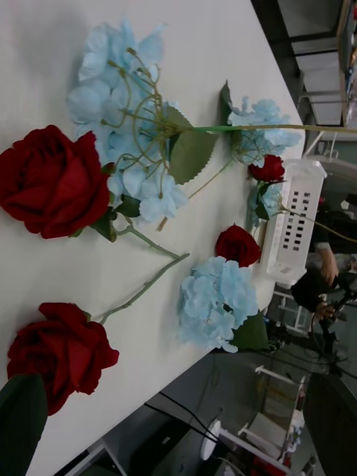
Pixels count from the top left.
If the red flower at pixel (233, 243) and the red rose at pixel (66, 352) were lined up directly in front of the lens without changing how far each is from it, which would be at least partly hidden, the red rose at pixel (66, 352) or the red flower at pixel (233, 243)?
The red flower.
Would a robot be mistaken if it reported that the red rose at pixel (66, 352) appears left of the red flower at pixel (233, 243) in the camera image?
No.
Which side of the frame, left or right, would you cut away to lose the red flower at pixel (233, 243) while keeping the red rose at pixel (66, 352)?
Right.
